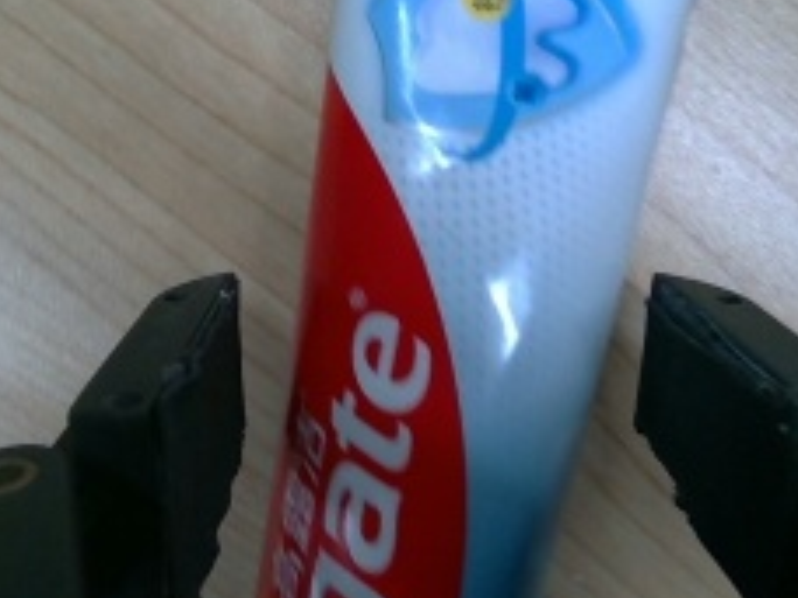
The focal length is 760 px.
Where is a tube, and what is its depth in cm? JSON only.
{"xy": [477, 302], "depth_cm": 9.0}
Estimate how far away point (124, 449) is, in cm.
6.8
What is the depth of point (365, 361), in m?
0.092
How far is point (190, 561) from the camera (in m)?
0.076
